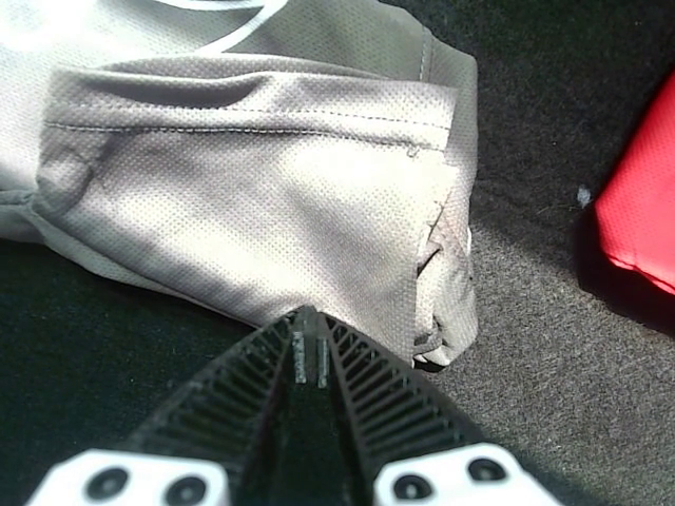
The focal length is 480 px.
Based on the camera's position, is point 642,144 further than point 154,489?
Yes

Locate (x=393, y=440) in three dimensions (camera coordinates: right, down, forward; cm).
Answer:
(1.1, 3.5, 8.6)

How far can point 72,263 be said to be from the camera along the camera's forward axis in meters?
0.19

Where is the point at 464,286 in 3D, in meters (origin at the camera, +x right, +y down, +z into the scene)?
(0.045, 0.014, 0.165)

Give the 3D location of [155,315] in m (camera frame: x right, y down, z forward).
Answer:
(-0.071, 0.028, 0.191)

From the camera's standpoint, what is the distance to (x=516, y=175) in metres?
0.19

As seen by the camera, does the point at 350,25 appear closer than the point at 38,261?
Yes

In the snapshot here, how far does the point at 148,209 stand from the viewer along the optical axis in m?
0.16

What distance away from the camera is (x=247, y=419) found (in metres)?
0.09

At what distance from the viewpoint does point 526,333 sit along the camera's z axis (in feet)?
0.65

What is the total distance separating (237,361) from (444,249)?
0.259 ft

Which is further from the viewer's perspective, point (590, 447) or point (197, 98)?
point (590, 447)

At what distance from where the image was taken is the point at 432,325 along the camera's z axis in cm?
16.6

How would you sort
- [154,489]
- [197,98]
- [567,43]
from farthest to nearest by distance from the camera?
[567,43] → [197,98] → [154,489]

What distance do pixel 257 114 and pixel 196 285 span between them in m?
0.06

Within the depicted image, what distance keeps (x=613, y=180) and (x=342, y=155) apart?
0.10 metres

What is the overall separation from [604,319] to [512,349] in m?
0.04

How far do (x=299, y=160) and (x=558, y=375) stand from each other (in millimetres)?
143

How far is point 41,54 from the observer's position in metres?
0.16

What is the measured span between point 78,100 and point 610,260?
18.1 cm

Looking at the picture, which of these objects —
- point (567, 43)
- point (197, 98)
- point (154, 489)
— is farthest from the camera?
point (567, 43)

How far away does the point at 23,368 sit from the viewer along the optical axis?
0.19m

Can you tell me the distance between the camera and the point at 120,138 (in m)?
0.14
